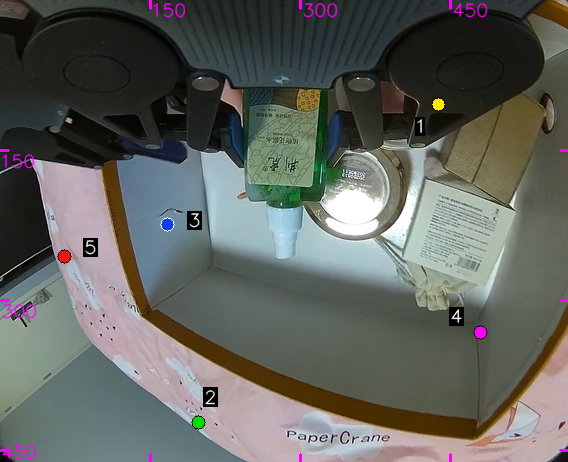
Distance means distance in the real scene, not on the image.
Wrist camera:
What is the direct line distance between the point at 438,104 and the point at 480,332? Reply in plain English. I get 19.1 centimeters.
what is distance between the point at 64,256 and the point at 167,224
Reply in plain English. Best guess: 78.3 centimeters.
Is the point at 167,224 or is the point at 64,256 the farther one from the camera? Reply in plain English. The point at 64,256 is more distant.
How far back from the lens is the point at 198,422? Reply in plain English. The depth is 74.2 centimeters.
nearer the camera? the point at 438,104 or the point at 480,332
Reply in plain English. The point at 438,104 is in front.
